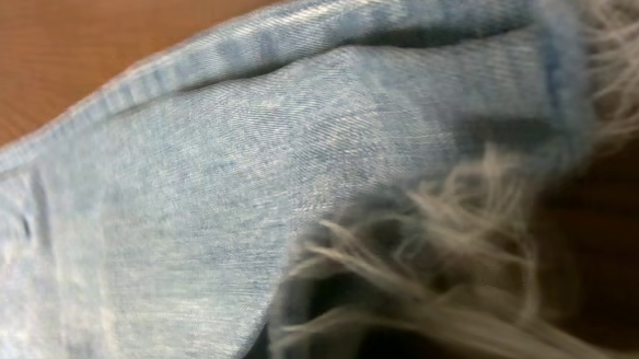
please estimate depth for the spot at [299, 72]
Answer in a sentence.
The spot at [299, 72] sits 4.1 inches from the camera.
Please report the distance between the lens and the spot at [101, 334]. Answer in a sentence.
Measured from the camera, the spot at [101, 334] is 8.0 inches away.
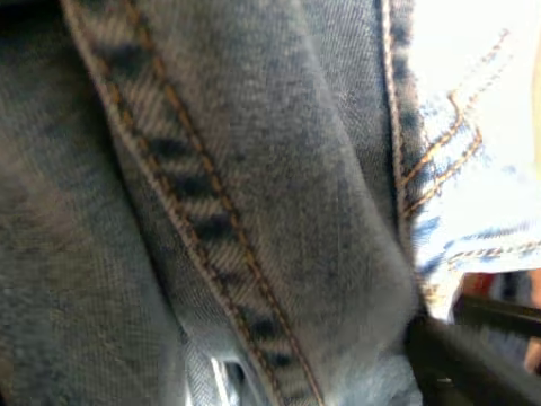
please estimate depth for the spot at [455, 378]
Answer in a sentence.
The spot at [455, 378] sits 2.9 inches from the camera.
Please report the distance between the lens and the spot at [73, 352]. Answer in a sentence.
Measured from the camera, the spot at [73, 352] is 2.5 inches away.
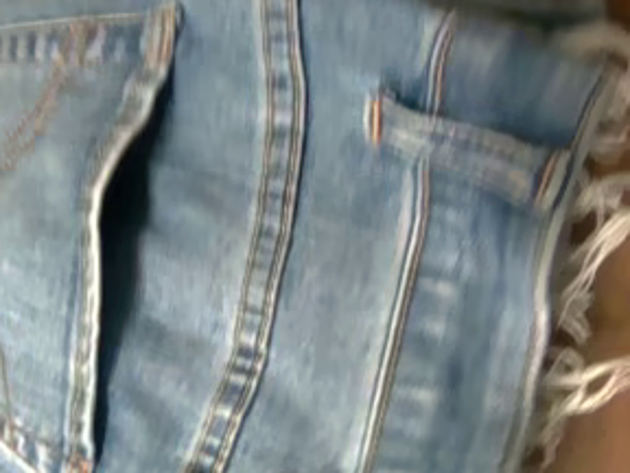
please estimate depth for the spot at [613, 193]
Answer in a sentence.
The spot at [613, 193] sits 8.4 inches from the camera.
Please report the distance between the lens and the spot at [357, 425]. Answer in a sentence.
Measured from the camera, the spot at [357, 425] is 7.4 inches away.
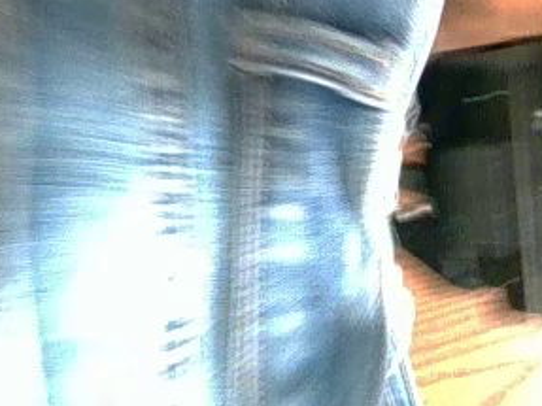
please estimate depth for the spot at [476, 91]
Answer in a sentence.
The spot at [476, 91] sits 6.4 inches from the camera.
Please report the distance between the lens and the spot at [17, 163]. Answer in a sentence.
Measured from the camera, the spot at [17, 163] is 8.4 inches away.
